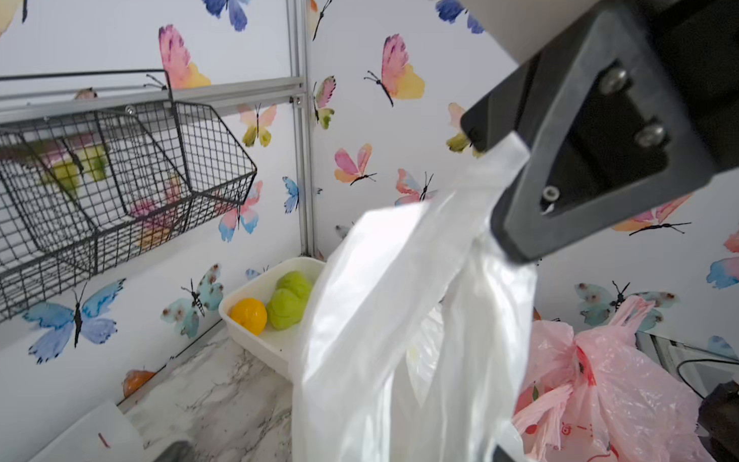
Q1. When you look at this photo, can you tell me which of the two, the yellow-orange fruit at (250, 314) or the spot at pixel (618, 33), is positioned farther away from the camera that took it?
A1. The yellow-orange fruit at (250, 314)

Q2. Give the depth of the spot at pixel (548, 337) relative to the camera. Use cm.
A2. About 45.5cm

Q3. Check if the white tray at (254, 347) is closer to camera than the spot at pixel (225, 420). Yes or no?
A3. No

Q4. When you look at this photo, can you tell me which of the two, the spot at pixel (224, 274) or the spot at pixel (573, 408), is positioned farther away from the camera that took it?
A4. The spot at pixel (224, 274)

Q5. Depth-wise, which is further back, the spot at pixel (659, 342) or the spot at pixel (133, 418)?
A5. The spot at pixel (659, 342)

